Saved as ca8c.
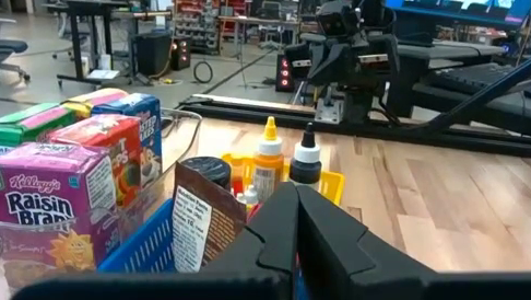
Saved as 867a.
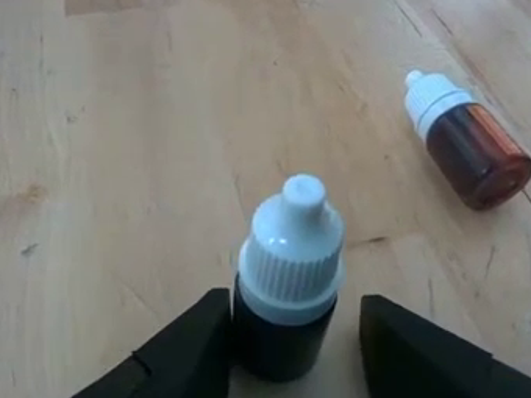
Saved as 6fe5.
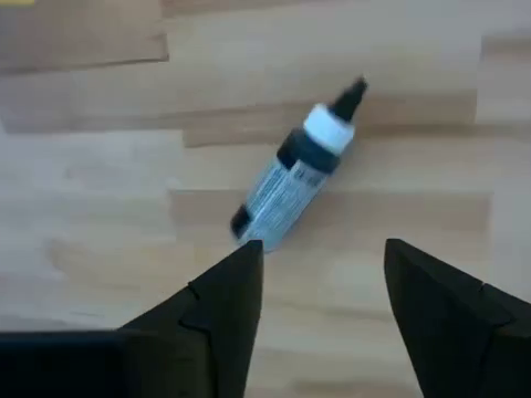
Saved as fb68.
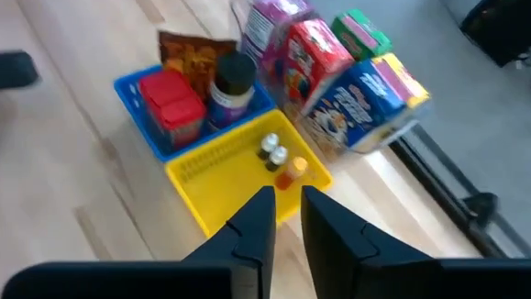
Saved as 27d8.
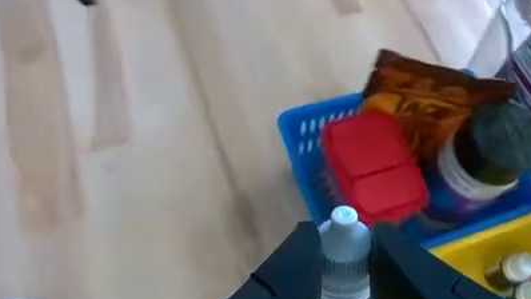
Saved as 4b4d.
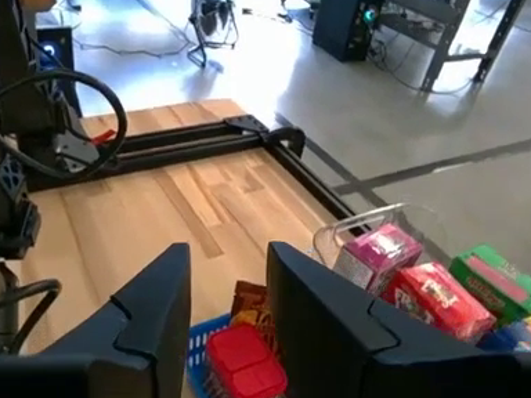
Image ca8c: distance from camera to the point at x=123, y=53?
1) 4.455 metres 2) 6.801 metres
1
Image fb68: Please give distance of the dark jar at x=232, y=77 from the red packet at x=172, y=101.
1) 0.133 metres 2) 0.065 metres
2
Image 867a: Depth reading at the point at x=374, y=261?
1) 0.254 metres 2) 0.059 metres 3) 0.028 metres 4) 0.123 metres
4
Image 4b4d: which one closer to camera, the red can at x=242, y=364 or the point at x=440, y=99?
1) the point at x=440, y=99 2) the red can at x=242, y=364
2
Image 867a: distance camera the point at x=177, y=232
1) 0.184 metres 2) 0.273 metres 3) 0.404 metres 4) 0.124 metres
4
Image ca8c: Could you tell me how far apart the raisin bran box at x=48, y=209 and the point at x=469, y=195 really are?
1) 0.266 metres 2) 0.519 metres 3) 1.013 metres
2
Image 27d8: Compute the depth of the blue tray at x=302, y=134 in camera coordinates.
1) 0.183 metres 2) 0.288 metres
2
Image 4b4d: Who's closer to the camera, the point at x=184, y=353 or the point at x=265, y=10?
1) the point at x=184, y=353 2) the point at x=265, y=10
1
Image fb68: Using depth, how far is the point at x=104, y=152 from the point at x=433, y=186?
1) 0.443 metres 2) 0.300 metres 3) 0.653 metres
1
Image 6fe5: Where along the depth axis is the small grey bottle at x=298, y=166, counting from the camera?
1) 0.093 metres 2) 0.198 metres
2
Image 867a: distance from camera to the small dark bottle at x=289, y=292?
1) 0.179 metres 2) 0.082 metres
2
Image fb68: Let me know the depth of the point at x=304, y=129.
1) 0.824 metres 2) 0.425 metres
2
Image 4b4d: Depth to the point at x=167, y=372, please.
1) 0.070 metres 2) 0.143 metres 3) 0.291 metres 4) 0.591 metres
1
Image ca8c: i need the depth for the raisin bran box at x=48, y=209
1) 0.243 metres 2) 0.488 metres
1
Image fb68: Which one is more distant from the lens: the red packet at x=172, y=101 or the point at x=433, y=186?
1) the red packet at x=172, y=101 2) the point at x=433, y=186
2
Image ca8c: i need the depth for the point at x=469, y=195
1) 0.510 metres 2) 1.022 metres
1
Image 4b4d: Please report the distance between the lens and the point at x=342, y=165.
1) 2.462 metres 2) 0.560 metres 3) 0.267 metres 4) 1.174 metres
1
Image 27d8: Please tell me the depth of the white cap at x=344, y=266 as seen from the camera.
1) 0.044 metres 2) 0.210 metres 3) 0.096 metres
3
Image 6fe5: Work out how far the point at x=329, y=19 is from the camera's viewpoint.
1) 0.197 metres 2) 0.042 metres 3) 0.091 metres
1
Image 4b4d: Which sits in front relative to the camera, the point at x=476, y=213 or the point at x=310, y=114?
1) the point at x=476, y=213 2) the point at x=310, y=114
1
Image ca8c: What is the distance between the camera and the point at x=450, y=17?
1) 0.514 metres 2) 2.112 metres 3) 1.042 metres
3
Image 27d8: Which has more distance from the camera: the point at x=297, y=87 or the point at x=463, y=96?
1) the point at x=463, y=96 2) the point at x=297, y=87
2
